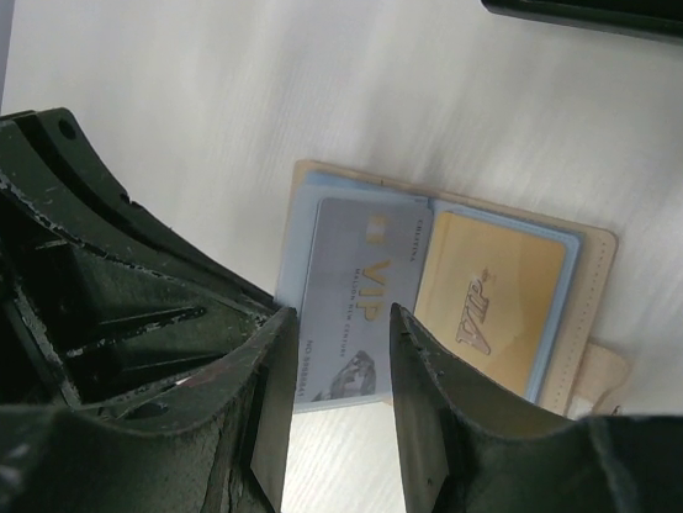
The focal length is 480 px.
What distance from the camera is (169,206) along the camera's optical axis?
1.139ft

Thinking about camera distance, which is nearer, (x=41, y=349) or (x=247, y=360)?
(x=247, y=360)

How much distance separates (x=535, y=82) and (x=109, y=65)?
1.155ft

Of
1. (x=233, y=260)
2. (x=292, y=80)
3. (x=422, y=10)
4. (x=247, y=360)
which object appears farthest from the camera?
(x=233, y=260)

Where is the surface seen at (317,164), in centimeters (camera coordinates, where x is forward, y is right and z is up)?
(25.6, -1.3, 4.9)

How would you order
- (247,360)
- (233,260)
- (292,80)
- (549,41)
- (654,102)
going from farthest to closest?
1. (233,260)
2. (292,80)
3. (549,41)
4. (654,102)
5. (247,360)

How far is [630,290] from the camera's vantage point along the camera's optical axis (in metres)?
0.165

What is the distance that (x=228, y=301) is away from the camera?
0.174 meters

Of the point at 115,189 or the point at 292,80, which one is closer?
the point at 115,189

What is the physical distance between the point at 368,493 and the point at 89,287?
0.545 feet

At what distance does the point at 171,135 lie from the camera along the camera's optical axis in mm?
341

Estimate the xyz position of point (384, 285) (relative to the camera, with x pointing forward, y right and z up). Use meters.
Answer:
(0.203, 0.018, -0.012)

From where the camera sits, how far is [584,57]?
17.1 centimetres

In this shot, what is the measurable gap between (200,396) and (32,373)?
0.393 ft

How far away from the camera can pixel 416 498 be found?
0.091m

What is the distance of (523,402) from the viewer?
8.0 centimetres

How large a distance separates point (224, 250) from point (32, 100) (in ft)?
1.146

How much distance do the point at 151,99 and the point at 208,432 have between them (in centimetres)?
35.0

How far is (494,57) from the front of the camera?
0.631 ft

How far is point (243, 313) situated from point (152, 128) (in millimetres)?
237

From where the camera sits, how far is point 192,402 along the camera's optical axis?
78 mm

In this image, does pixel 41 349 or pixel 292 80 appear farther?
pixel 292 80

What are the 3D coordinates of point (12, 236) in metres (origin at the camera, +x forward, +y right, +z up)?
(0.152, -0.102, 0.006)
